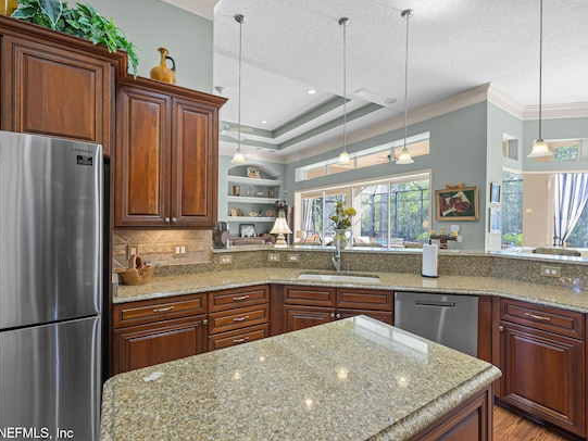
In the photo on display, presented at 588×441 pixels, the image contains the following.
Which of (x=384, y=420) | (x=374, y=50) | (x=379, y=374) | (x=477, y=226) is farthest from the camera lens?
(x=477, y=226)

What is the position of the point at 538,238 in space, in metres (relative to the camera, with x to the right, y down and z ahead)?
(5.00, 0.37, 6.12)

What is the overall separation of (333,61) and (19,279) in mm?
3630

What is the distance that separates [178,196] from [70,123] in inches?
34.3

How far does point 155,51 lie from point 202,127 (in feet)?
2.73

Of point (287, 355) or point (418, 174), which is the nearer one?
point (287, 355)

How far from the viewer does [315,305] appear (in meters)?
2.49

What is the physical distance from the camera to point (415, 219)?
18.3 feet

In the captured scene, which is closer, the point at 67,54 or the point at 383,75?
the point at 67,54

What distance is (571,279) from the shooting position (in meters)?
2.31

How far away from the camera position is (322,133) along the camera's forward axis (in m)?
6.52

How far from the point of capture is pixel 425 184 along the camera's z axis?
540 cm

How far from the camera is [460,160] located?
14.9 ft

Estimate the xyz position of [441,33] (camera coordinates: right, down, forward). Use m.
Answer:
(1.52, -1.92, 3.10)

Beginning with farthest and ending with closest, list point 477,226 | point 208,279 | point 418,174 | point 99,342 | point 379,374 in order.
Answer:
point 418,174, point 477,226, point 208,279, point 99,342, point 379,374

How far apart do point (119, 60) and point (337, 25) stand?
2079mm

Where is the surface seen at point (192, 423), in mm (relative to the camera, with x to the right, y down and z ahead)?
(-230, 463, 701)

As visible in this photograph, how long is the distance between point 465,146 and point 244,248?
358cm

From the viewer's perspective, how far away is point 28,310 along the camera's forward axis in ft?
4.83

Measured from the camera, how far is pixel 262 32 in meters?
3.17

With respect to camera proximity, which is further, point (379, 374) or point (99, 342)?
point (99, 342)

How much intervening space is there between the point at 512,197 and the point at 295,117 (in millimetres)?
4434

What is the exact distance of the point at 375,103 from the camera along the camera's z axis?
17.0 feet
